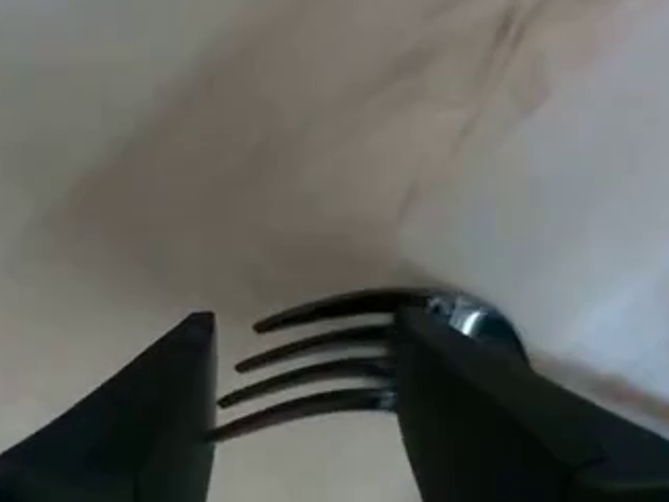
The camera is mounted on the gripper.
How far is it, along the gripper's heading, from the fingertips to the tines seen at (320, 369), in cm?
Approximately 1.1 centimetres.
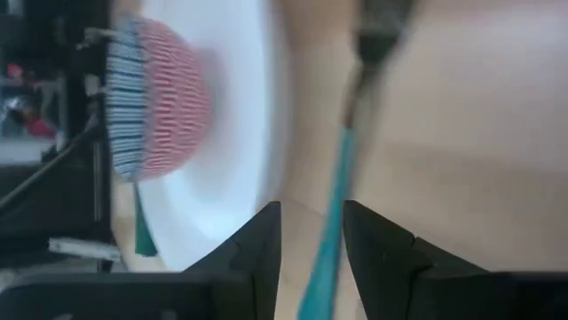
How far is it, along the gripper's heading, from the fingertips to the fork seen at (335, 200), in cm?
Approximately 3.4 centimetres.
